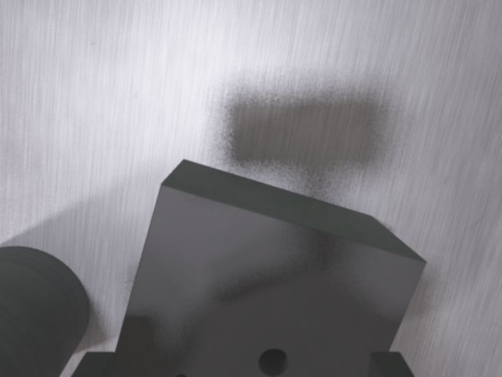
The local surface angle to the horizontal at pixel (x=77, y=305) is 89 deg.
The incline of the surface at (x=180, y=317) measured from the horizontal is 0 deg.
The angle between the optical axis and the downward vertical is 12 deg.
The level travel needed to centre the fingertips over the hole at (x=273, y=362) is 2.0 cm.
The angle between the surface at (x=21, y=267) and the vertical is 1 deg.
